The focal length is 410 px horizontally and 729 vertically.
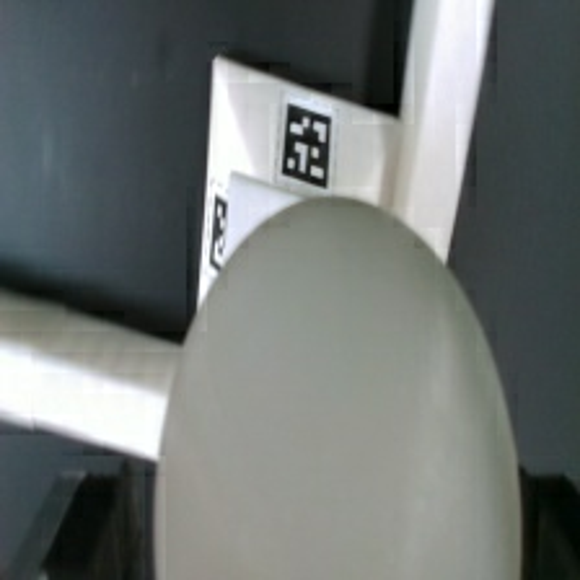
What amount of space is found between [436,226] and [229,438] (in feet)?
0.424

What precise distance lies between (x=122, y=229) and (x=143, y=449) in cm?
6.1

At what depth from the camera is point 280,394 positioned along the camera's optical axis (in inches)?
2.70

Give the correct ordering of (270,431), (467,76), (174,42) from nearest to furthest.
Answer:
(270,431)
(467,76)
(174,42)

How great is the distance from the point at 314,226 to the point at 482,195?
159mm

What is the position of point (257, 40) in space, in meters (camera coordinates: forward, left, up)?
(0.185, 0.017, 0.062)

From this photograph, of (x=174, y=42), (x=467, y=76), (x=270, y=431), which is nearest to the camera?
(x=270, y=431)

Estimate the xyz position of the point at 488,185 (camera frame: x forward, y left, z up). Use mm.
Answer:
(201, -95, 28)

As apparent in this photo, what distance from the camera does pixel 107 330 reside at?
8.18 inches

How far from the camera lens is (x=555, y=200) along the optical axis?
0.203 metres

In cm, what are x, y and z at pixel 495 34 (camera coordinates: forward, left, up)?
(18.8, -9.2, 6.4)

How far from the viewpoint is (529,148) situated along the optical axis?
0.650ft

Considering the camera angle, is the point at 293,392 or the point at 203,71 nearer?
the point at 293,392

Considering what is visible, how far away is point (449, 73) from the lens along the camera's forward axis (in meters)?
0.161

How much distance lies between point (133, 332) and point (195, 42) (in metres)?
0.089

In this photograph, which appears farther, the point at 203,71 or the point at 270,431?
the point at 203,71

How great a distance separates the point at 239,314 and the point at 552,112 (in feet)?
0.620

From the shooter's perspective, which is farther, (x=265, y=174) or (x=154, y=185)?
(x=154, y=185)

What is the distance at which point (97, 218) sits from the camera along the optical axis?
19.9 cm

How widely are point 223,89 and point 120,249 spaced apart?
7.1 cm

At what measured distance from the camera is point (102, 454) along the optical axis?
8.68 inches

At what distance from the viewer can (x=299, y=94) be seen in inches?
7.11

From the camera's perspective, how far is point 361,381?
0.068 metres
